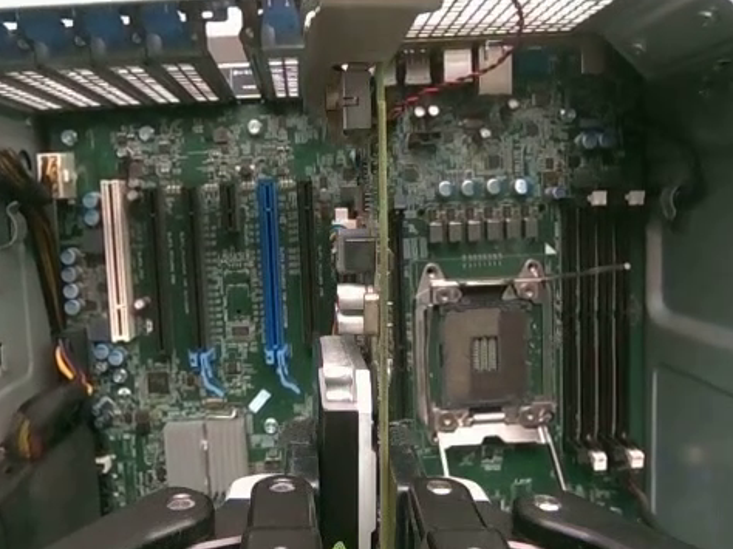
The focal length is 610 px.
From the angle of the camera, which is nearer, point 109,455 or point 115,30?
point 115,30

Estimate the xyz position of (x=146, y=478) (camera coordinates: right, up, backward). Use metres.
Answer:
(-0.123, -0.114, -0.334)

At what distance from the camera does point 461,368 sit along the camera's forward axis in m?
0.345

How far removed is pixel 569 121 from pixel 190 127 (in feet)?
0.674

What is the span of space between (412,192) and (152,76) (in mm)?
151

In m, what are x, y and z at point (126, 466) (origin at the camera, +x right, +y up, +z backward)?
(-0.134, -0.107, -0.332)

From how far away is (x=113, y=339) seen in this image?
31.4 centimetres

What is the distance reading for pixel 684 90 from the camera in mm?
304

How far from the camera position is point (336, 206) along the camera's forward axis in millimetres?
330

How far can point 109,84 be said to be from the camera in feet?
0.825

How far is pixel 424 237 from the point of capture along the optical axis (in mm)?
337

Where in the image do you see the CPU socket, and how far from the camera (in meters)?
(480, 354), 0.347 meters

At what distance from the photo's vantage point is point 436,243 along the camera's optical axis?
338 millimetres

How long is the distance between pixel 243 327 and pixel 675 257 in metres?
0.232

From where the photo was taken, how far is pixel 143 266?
32.3 cm

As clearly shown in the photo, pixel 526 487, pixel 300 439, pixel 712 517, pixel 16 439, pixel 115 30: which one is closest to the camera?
pixel 300 439

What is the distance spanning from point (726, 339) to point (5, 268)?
0.339 meters

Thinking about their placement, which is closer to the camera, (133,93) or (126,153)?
(133,93)
